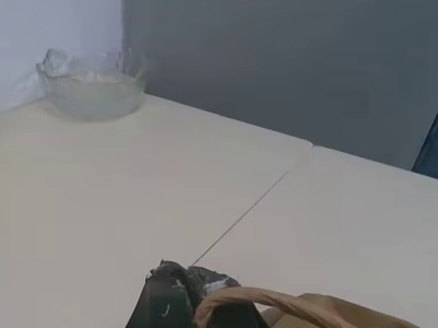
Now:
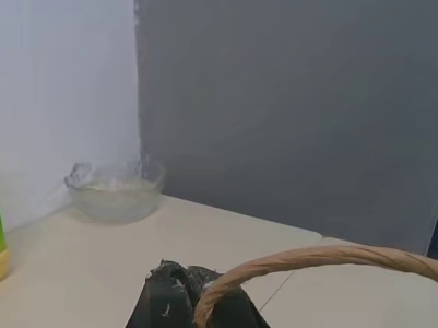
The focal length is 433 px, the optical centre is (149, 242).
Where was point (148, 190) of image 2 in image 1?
[129, 84]
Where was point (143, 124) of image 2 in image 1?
[127, 11]
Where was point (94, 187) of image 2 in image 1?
[69, 79]
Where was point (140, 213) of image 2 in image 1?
[120, 110]
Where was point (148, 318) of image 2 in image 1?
on the gripper
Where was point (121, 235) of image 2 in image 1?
[98, 132]
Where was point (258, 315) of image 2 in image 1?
on the gripper
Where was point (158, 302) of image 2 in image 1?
on the gripper
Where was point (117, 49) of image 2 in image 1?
out of view
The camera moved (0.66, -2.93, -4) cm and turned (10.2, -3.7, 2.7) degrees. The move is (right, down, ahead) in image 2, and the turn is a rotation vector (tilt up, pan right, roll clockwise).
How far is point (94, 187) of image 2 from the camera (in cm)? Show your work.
Same point in image 1: (69, 79)
Lens distortion: small
Corrected for the turn = (69, 79) rotated by (-10.2, 3.7, -2.7) degrees = (95, 166)
Parallax in y = 166 - 187 = -21 px
Pixels from centre = 166 - 242 = -76 px
Depth = (focal length * move down - pixels from centre * move ahead) / parallax = (433 * (-2.93) - (-76) * (-4)) / (-21) = (-1268.69 - 304) / (-21) = -1572.69 / (-21) = 74.9 cm
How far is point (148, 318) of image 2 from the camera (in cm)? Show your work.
Same point in image 1: it moves with the camera, so can't triangulate
Estimated depth ≈ 7.0 cm
